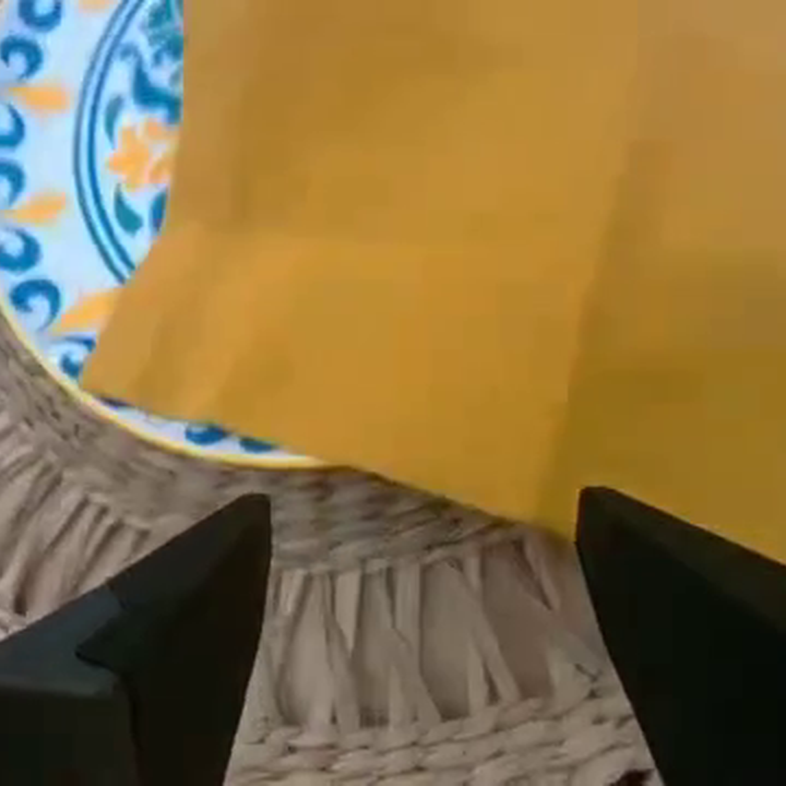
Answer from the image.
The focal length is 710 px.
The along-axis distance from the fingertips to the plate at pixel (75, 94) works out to 12.4 cm.
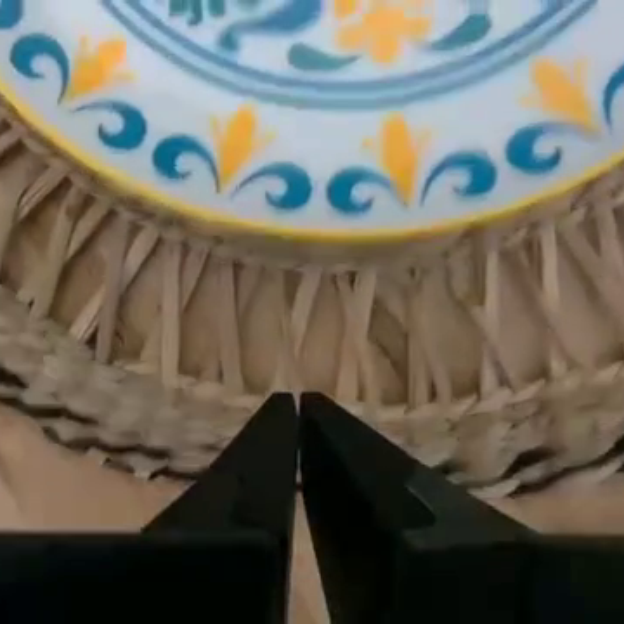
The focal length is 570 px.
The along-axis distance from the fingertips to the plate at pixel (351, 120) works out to 5.3 cm.
